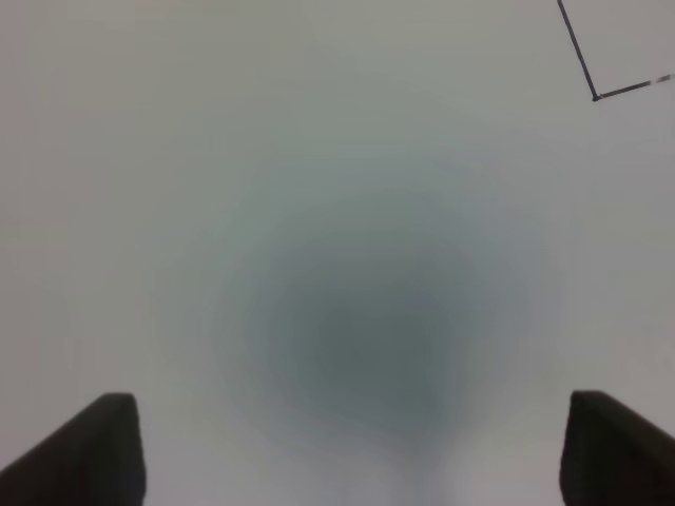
1. The spot at pixel x=253, y=456 closer than 20 centimeters to the lens?
A) No
B) Yes
A
2. Estimate how far from the lens the spot at pixel x=658, y=352 is.
A) 80 centimeters
B) 361 centimeters
C) 170 centimeters
D) 38 centimeters
D
3. Measure how far the spot at pixel x=253, y=456 and the spot at pixel x=154, y=61 are from each other.
A) 28 centimeters
B) 41 centimeters
A
4. What's the depth to the spot at pixel x=409, y=225?
A) 23 centimeters
B) 41 centimeters
C) 75 centimeters
D) 13 centimeters
B
5. Along the viewing direction, how far away is the spot at pixel x=348, y=314?
A) 19 centimeters
B) 41 centimeters
B
6. Find the depth of the spot at pixel x=669, y=85.
A) 40 centimeters
B) 19 centimeters
A
7. What's the range from the camera to the spot at pixel x=154, y=61?
A) 22 centimeters
B) 46 centimeters
B
